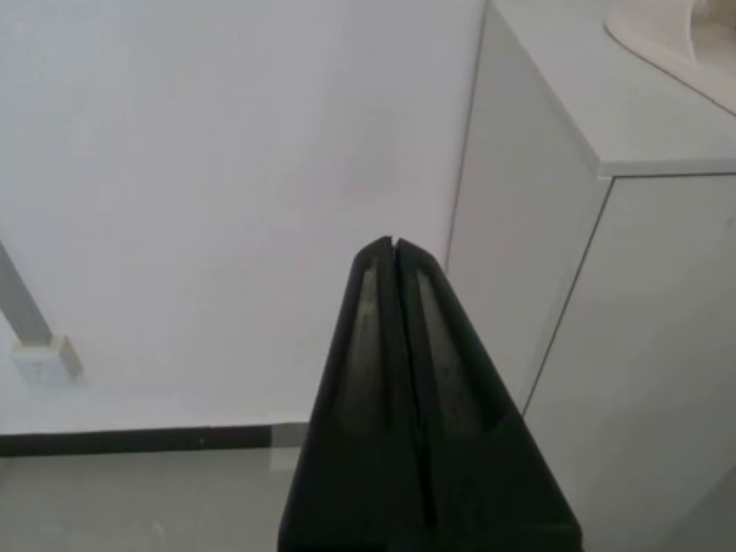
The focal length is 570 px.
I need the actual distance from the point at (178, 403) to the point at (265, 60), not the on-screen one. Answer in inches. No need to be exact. approximately 20 inches
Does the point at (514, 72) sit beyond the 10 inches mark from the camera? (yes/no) yes
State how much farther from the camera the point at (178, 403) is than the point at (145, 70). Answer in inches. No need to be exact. approximately 12 inches
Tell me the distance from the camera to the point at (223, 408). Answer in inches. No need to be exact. approximately 31 inches
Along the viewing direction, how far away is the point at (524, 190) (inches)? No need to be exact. approximately 15 inches
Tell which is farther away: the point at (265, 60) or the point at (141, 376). the point at (141, 376)
